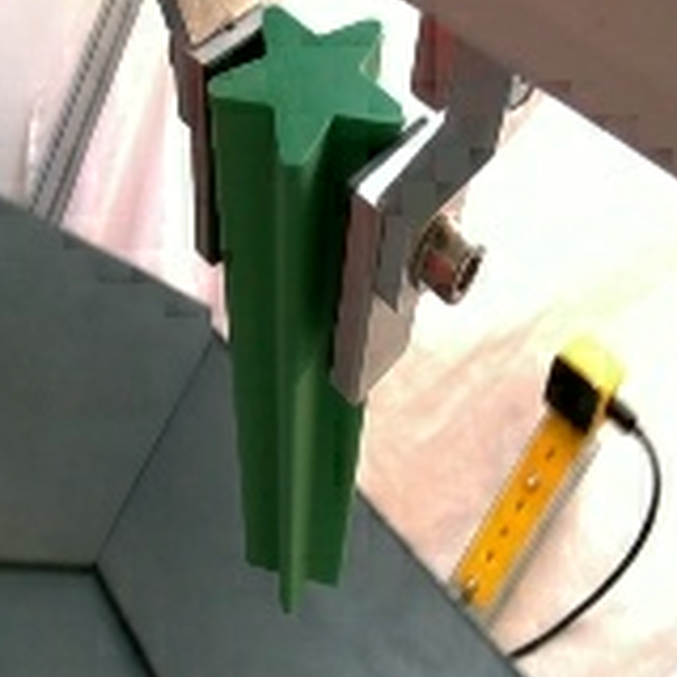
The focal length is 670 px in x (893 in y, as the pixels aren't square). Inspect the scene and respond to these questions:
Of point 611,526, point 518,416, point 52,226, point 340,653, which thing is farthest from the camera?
point 518,416

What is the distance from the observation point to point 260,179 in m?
0.13

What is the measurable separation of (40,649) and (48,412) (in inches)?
5.47

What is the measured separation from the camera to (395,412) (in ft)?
2.12

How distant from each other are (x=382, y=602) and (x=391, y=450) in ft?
0.53

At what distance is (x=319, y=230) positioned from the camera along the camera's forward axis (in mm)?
127

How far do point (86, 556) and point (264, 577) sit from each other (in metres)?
0.14

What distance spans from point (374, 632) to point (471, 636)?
0.233 feet

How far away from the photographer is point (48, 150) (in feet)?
3.29

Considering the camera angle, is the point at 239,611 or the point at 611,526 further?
the point at 611,526

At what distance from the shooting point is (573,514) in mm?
573

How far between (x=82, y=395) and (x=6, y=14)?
2.070ft

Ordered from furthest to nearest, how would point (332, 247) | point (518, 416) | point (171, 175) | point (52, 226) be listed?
point (171, 175) > point (518, 416) > point (52, 226) > point (332, 247)

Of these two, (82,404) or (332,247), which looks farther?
(82,404)

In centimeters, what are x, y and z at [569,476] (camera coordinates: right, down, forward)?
(18.3, 8.4, 54.9)

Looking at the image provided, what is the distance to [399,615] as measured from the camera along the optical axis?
493 mm

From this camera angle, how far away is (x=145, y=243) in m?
0.89

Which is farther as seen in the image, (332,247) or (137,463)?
(137,463)

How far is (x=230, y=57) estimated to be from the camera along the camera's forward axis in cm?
13.6

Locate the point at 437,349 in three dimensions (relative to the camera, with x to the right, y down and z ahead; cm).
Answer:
(9.1, 0.9, 63.5)

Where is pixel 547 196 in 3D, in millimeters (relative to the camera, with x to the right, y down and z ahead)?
(185, -93, 632)

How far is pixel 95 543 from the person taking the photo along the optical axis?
509mm

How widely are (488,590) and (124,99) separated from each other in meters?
0.73
